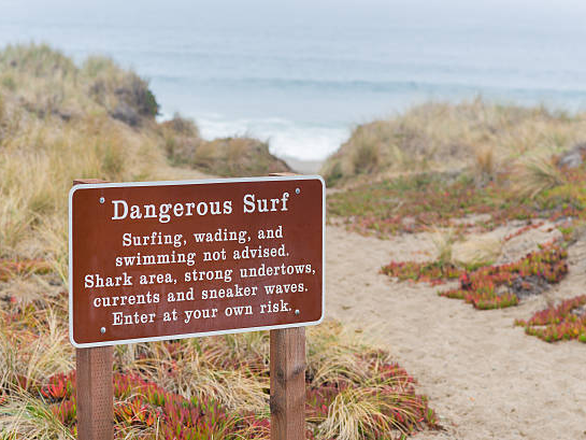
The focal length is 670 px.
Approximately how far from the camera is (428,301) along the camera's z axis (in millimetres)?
7878

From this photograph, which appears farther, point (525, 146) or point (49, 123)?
point (525, 146)

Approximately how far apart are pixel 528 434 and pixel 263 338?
6.65ft

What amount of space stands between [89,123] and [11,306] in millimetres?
8449

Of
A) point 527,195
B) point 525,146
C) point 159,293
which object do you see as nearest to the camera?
point 159,293

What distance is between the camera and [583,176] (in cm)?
1178

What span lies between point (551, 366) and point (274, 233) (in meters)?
3.56

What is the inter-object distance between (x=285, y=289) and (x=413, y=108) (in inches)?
896

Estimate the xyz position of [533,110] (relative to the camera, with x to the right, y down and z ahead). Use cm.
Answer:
(832, -379, 2316)

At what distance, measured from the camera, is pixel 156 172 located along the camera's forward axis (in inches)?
442

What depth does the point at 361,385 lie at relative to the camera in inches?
187

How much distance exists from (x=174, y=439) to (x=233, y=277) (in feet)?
3.36

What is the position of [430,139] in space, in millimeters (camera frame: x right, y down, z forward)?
(4238, -2483, 20664)

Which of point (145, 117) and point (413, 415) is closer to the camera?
point (413, 415)

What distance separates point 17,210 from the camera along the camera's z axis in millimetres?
7016

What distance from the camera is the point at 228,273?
2.85m

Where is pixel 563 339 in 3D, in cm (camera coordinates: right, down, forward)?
(245, 108, 606)

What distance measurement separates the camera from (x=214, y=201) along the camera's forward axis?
281cm

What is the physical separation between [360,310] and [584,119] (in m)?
16.3

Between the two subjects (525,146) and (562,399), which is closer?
(562,399)

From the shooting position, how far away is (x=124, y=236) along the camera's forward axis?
105 inches

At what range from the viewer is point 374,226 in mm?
12273

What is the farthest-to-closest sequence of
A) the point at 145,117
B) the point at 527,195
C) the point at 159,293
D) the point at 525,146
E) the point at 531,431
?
the point at 145,117, the point at 525,146, the point at 527,195, the point at 531,431, the point at 159,293
